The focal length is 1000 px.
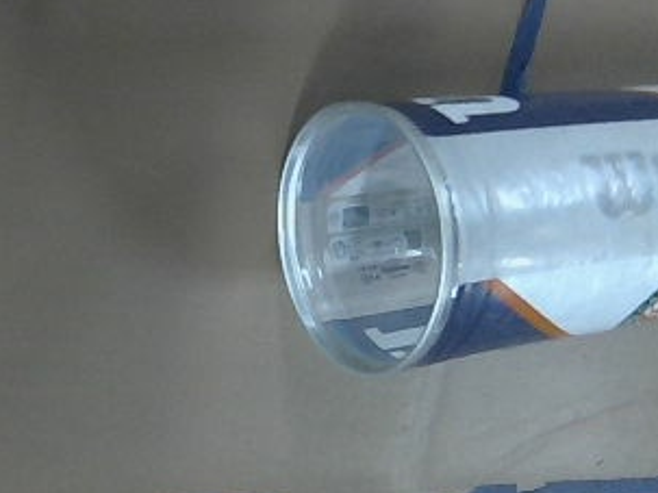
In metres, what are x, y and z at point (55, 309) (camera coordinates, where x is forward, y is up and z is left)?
(0.273, -0.018, 0.076)

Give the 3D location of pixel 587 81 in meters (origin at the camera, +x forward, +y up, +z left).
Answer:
(0.364, 0.057, -0.089)

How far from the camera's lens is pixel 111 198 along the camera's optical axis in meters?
0.274

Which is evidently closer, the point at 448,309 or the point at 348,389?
the point at 448,309

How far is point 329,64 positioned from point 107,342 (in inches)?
4.14

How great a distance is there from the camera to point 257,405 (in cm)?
32.1

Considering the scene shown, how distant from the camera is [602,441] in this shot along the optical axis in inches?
16.67

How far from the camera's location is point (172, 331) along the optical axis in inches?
11.65

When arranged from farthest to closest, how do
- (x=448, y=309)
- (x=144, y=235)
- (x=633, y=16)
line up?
(x=633, y=16)
(x=144, y=235)
(x=448, y=309)

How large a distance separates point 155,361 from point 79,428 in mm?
30

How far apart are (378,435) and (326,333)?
0.223 feet

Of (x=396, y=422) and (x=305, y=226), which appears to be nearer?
(x=305, y=226)

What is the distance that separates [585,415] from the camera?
413 millimetres

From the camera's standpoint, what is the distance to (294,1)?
0.290m

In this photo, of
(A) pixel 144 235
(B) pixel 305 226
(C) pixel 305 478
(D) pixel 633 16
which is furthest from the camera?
(D) pixel 633 16

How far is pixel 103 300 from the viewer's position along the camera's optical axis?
281 millimetres

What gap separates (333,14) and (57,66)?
8.6cm

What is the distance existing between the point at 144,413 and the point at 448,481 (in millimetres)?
133

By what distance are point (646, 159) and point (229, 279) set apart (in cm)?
12.2

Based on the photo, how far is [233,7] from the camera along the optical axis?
28.0cm

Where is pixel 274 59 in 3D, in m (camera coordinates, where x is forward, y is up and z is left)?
(0.292, 0.054, 0.016)

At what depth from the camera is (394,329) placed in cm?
29.1

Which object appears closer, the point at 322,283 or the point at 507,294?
the point at 507,294
